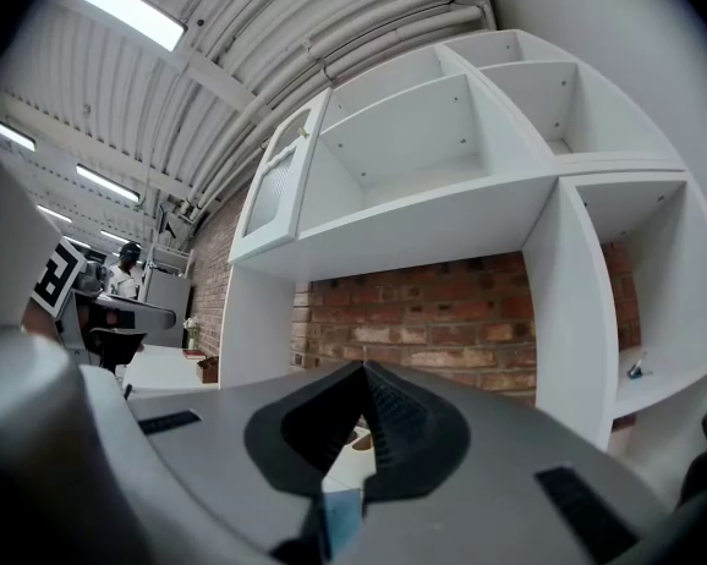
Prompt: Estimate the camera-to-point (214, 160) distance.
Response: about 1.34 m

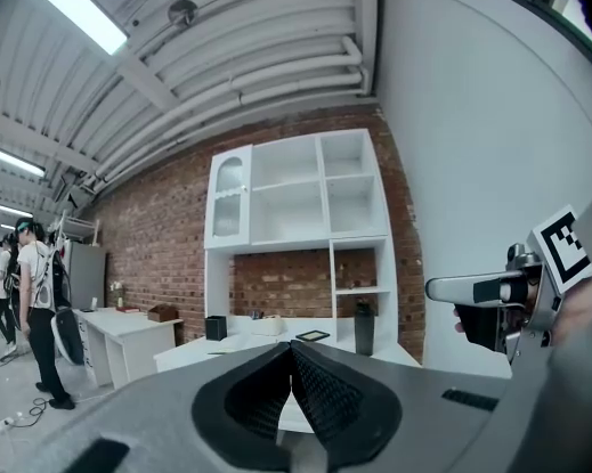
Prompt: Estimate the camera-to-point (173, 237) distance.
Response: about 1.37 m

